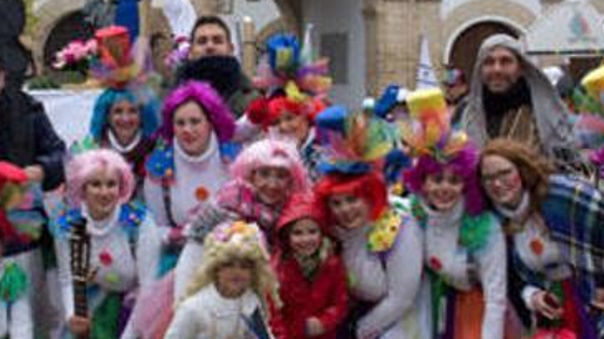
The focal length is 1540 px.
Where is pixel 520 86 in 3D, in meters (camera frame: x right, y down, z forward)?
(0.93, -0.35, 6.62)

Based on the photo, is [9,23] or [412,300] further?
[9,23]

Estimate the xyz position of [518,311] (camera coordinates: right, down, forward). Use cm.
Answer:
(84, 55, 600)

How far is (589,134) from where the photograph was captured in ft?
19.0

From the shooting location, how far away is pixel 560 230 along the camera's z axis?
5.78m

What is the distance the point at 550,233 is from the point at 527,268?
6.7 inches

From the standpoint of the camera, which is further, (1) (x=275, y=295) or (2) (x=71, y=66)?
(2) (x=71, y=66)

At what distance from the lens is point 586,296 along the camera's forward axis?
5.76 metres

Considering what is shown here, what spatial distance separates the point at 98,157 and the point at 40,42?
17013mm

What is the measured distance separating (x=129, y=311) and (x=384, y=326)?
1.09m

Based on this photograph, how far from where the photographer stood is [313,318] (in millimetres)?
5837

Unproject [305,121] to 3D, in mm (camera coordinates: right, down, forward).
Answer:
(14, -210, 6778)

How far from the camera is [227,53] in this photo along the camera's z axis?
7.31m

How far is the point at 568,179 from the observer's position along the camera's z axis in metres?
5.79

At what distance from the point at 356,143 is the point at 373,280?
534mm

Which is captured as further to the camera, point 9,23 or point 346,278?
point 9,23

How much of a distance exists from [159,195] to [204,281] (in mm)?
807

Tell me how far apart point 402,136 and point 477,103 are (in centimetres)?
88

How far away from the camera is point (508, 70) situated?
655 centimetres

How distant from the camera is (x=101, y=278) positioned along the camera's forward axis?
6.25m

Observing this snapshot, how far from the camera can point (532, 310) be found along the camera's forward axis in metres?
5.85

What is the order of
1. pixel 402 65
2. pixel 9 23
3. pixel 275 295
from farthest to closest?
pixel 402 65
pixel 9 23
pixel 275 295

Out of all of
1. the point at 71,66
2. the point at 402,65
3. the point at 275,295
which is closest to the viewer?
the point at 275,295
